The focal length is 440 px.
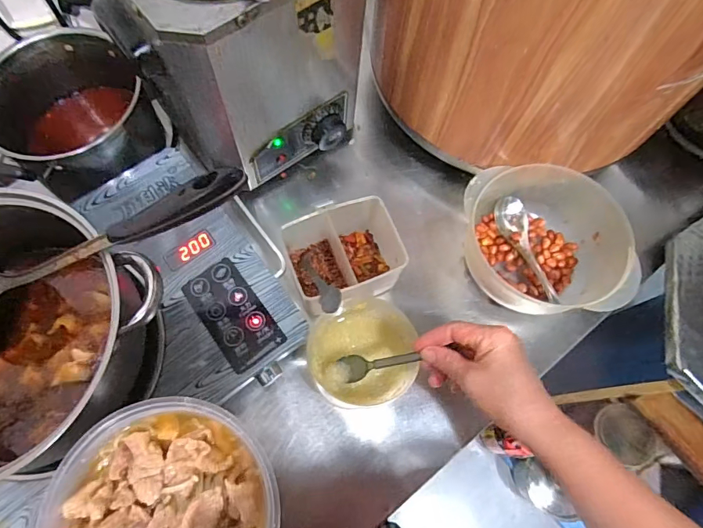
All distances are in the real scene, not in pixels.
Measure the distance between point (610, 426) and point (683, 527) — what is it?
58.0 centimetres

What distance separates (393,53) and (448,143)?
11.6 centimetres

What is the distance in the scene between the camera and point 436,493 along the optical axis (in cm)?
130.0

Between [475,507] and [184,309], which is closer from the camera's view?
[184,309]

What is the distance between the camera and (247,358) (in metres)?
0.42

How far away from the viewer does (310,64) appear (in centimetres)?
58.6

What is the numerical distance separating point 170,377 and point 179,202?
19.7cm

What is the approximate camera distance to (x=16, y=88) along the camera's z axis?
51.0 centimetres

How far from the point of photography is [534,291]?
0.52 meters

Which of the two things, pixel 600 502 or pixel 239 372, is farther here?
pixel 239 372

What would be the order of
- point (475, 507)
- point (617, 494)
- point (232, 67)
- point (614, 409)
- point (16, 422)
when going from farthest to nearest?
point (475, 507), point (614, 409), point (232, 67), point (16, 422), point (617, 494)

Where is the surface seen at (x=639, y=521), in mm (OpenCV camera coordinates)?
(192, 173, 300)

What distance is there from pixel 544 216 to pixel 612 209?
8.1cm

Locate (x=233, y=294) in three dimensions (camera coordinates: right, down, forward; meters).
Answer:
(-0.124, 0.032, 0.445)

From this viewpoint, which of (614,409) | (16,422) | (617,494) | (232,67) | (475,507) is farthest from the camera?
(475,507)

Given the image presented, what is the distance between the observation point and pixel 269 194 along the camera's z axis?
57.6 centimetres

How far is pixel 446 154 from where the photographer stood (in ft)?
1.75

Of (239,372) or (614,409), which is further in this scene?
(614,409)

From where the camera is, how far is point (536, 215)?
1.840 feet

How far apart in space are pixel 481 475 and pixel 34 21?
1381mm

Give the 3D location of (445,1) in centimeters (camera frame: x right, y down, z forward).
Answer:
(7.8, -22.2, 38.9)

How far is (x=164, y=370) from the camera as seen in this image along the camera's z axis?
1.352ft

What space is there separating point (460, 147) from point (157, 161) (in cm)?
35.0
